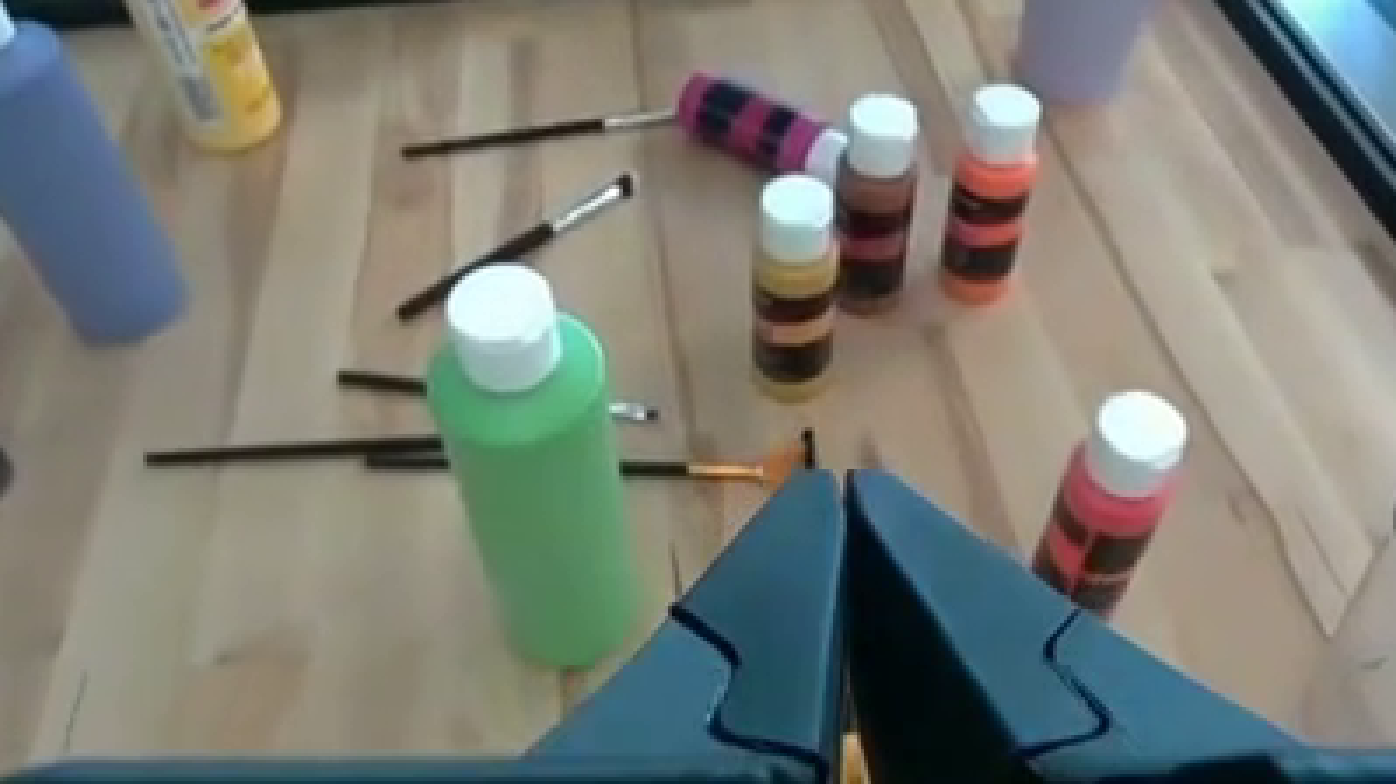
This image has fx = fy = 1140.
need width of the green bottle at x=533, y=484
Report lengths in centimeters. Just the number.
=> 4.5
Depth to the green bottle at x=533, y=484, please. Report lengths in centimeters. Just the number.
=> 31.7
